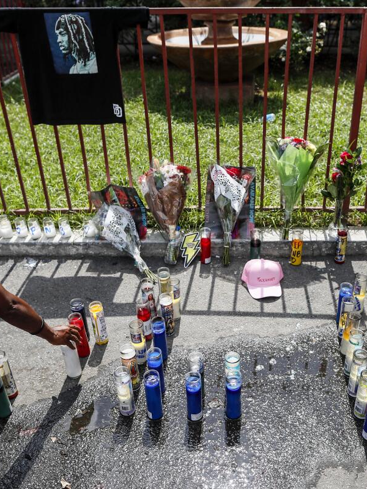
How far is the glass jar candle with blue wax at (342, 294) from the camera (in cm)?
351.0
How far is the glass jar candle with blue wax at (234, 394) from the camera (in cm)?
276.8
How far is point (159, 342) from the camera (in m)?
3.149
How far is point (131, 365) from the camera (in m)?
2.932
